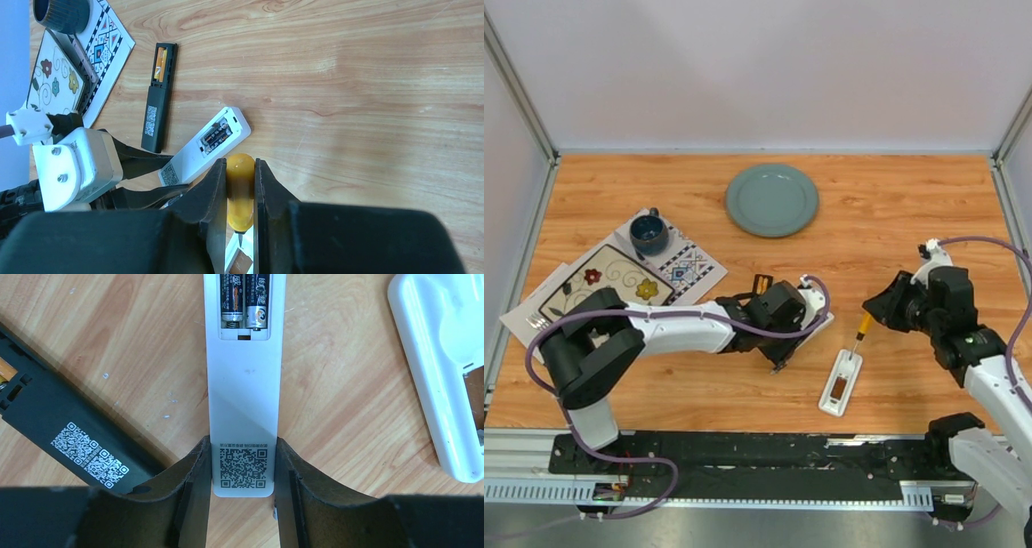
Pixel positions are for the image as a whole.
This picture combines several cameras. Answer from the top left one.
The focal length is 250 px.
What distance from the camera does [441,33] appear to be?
17.9 centimetres

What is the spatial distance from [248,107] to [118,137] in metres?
0.257

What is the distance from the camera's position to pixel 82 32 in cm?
47.0

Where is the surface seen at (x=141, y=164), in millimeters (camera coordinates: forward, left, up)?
(277, 111, -33)

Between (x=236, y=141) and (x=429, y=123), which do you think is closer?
(x=429, y=123)

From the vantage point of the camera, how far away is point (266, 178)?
105mm

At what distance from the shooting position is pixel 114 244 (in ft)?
0.103

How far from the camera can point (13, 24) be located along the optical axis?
61.9cm

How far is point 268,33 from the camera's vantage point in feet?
0.837

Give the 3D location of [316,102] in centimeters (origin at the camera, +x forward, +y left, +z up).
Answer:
(23.0, -7.2, 3.1)

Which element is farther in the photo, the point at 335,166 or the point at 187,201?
the point at 335,166

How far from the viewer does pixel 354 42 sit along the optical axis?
21.1 centimetres

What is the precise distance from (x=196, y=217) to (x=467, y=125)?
8.08 inches

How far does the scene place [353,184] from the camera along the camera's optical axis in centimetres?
21.3

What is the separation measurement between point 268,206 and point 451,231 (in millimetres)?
184

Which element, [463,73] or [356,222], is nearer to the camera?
[356,222]

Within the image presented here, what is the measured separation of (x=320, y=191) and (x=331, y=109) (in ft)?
0.251

